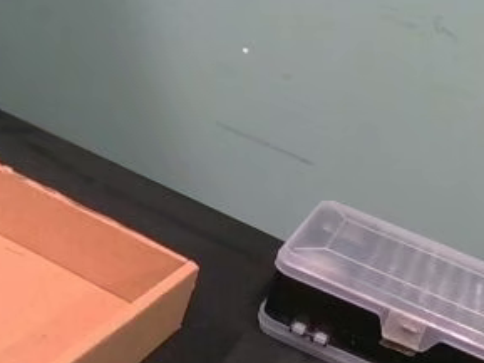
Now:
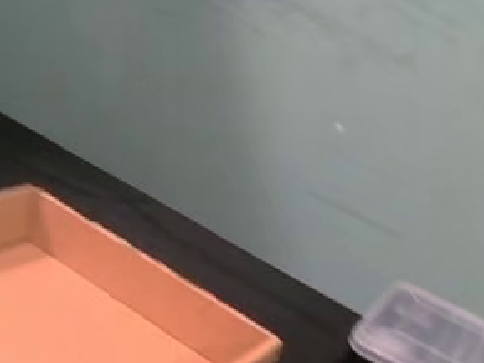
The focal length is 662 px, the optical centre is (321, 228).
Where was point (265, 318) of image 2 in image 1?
[179, 245]
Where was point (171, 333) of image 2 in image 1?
[71, 269]
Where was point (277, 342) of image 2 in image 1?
[194, 268]
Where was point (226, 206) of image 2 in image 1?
[129, 145]
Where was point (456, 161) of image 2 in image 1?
[372, 81]
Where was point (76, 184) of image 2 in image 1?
out of view
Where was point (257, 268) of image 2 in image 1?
[166, 197]
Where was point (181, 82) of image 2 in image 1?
[67, 9]
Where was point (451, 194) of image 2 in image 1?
[368, 117]
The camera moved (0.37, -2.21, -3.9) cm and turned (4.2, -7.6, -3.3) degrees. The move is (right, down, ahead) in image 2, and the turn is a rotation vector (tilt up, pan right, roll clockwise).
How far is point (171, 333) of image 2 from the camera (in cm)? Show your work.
Same point in image 1: (71, 269)
Lens distortion: small
Corrected for the turn = (71, 269) rotated by (-4.2, 7.6, 3.3) degrees = (163, 304)
Disparity in y = 304 − 333 = -29 px
Pixels from centre = 304 − 228 = 76 px
Depth = (focal length × move down − pixels from centre × move ahead) / disparity = (662 × (-2.21) − 76 × (-3.9)) / (-29) = (-1463.02 − (-296.4)) / (-29) = -1166.62 / (-29) = 40.2 cm
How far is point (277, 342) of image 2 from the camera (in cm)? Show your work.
Same point in image 1: (194, 268)
Lens distortion: small
Corrected for the turn = (194, 268) rotated by (-4.2, 7.6, 3.3) degrees = (279, 311)
Disparity in y = 311 − 342 = -31 px
Pixels from centre = 311 − 228 = 83 px
Depth = (focal length × move down − pixels from centre × move ahead) / disparity = (662 × (-2.21) − 83 × (-3.9)) / (-31) = (-1463.02 − (-323.7)) / (-31) = -1139.32 / (-31) = 36.8 cm
